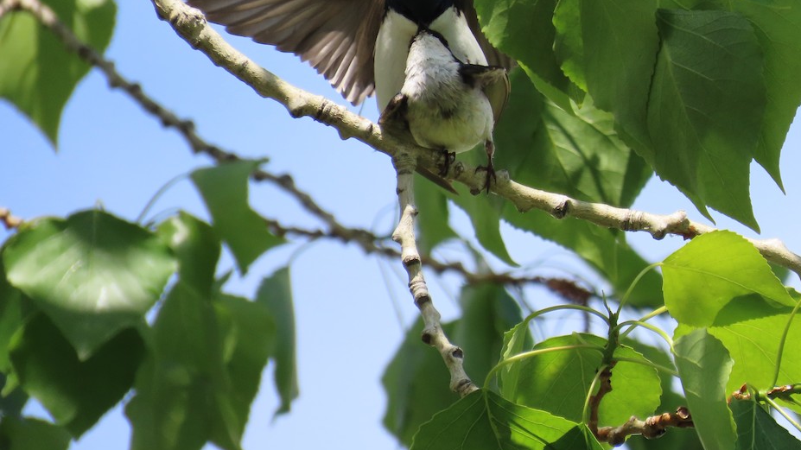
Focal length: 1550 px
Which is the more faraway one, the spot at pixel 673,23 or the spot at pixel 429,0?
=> The spot at pixel 429,0.
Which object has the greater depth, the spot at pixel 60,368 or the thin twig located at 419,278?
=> The spot at pixel 60,368.
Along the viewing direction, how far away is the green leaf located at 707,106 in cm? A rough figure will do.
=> Around 52 centimeters.
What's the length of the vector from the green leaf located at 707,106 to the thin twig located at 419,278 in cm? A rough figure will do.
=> My estimate is 12 centimeters.
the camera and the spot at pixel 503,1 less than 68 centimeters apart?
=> Yes.
